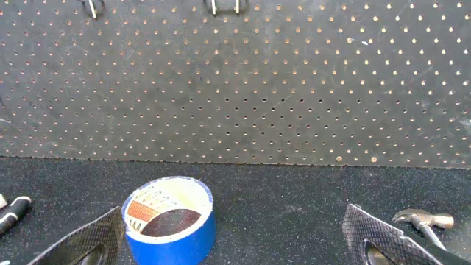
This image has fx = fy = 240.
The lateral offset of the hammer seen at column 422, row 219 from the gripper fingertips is 20.7 cm to the right.
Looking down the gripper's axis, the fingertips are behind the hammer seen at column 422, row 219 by 12.0 cm.
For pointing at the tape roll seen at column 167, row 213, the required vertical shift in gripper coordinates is down.
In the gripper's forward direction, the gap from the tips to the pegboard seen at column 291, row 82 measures 24.5 cm.
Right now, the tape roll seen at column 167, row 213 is 22.5 cm from the gripper tips.
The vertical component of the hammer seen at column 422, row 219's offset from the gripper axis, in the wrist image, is 13.5 cm down.
